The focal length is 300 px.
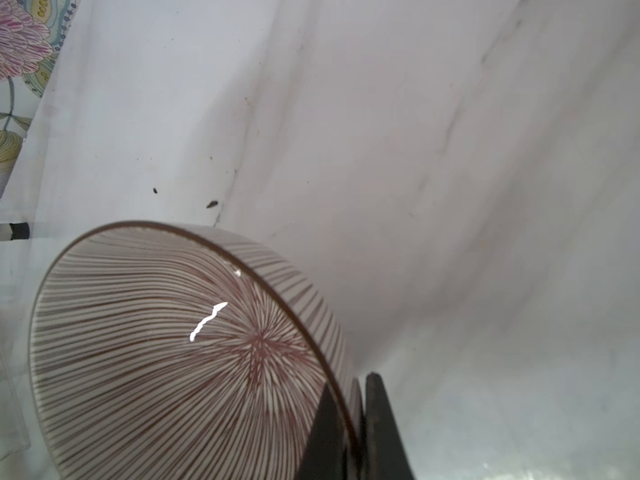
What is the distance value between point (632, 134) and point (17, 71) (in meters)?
0.471

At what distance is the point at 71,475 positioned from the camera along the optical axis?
0.119 m

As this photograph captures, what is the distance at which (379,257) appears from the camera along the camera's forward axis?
0.390ft

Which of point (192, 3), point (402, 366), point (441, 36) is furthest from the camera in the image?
point (192, 3)

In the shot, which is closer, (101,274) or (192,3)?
(101,274)

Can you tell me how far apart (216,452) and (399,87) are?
14.9 cm

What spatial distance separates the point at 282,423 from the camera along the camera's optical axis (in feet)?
0.422

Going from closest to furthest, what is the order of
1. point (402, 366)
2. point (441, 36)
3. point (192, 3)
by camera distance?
point (441, 36) < point (402, 366) < point (192, 3)

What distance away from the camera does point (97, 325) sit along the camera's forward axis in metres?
0.122

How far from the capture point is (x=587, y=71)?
0.076 meters

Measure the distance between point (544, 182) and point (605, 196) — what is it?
0.050ft

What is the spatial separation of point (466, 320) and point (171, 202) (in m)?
0.176

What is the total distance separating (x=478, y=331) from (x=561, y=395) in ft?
0.092

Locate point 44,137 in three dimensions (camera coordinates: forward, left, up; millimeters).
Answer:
(301, 251, 90)

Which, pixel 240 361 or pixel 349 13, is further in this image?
pixel 240 361

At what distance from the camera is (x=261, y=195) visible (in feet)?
0.498

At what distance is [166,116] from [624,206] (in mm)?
221

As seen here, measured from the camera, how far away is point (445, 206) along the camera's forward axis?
0.102 metres

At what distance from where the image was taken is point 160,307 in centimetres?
13.1

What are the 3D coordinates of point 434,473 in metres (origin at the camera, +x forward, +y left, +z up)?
(0.116, -0.044, -0.083)

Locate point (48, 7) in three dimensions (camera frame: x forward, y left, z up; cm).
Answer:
(28.3, 24.0, 19.4)

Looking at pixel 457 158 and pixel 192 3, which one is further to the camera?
pixel 192 3

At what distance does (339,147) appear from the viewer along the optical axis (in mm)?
124
